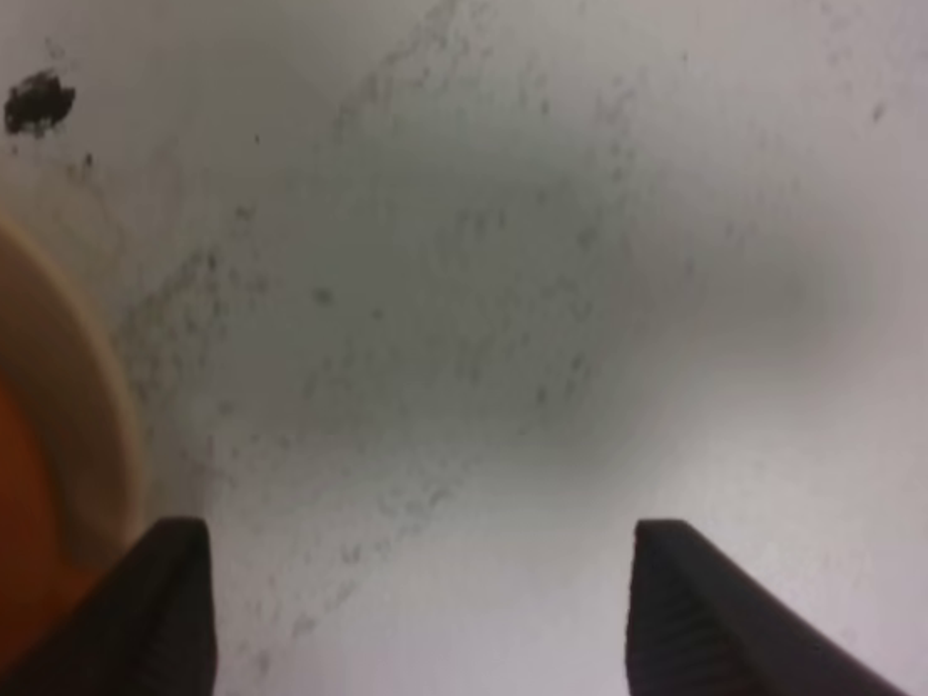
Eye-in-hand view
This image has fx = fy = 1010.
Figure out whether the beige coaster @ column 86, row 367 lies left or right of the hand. Left, no doubt.
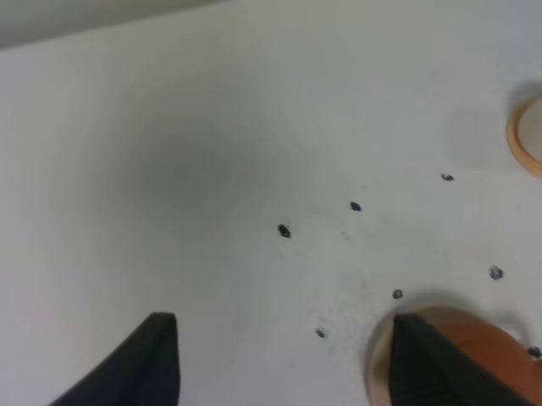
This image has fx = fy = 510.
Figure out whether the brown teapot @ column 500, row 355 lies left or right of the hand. Right, no doubt.
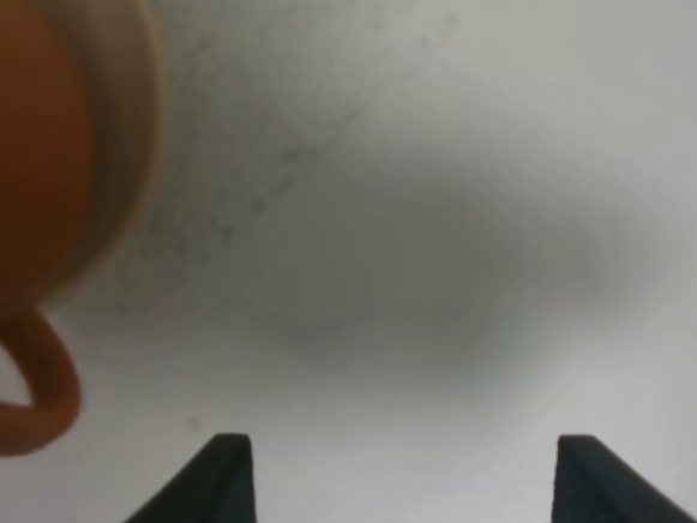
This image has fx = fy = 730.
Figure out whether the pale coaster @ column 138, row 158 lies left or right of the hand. Left, no doubt.
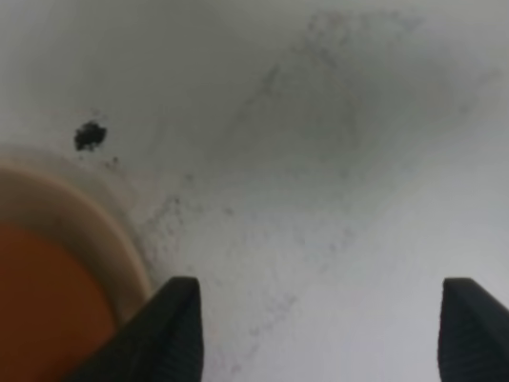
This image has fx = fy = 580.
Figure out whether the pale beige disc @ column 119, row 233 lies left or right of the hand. Left, no doubt.
